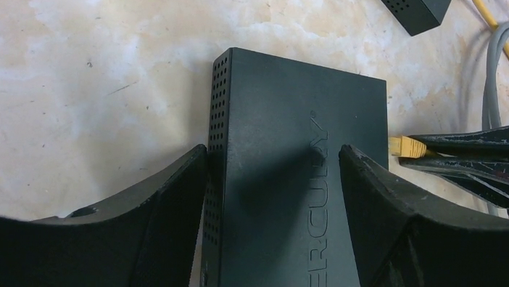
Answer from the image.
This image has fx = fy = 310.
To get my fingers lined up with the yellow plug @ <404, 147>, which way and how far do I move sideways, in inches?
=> Just about 3.3 inches right.
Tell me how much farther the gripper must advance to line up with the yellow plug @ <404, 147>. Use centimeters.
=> The yellow plug @ <404, 147> is 3.1 centimeters ahead.
